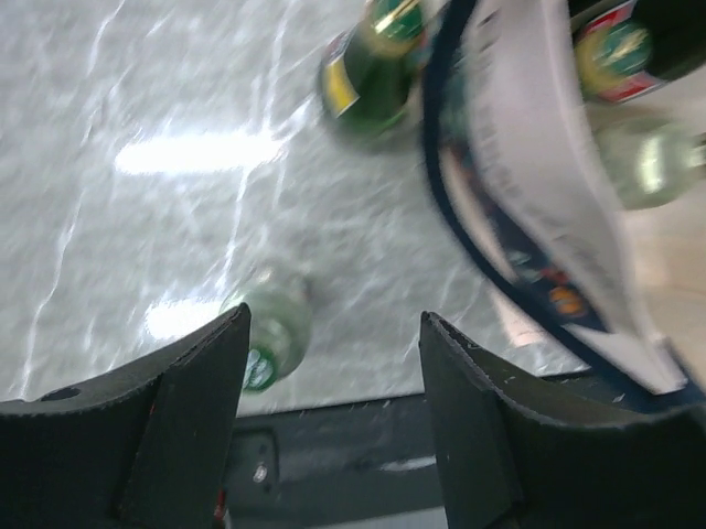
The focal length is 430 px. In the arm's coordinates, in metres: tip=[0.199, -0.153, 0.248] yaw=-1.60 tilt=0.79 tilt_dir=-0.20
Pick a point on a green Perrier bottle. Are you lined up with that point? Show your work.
Green Perrier bottle: pixel (368, 74)
Where the gripper would land if lowered straight down: (302, 258)
Offset right in the picture ~ 0.029 m
Offset up in the picture ~ 0.112 m
Picture right, in the arm's axes = (cos(yaw), sin(yaw)) = (cos(-1.60), sin(-1.60)) = (-0.029, -1.000)
Picture up, in the arm's axes = (-sin(yaw), cos(yaw)) = (1.000, -0.029)
Move = offset right * picture right + offset up * picture up = 0.029 * (-0.029, -1.000) + 0.112 * (1.000, -0.029) = (0.111, -0.032) m
New position = tip + move = (0.199, -0.153) + (0.111, -0.032) = (0.310, -0.185) m
Distance to move = sqrt(0.111**2 + (-0.032)**2) = 0.116 m
Lined up (within 0.02 m)? 0.116 >= 0.02, so no
